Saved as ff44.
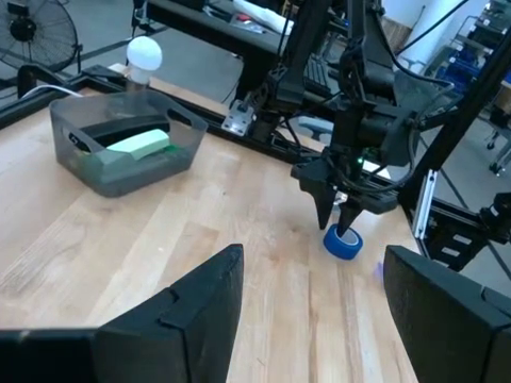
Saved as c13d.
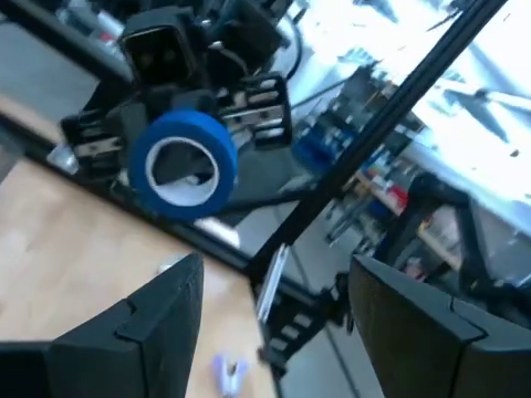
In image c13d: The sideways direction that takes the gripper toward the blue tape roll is left.
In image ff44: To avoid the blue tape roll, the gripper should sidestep left.
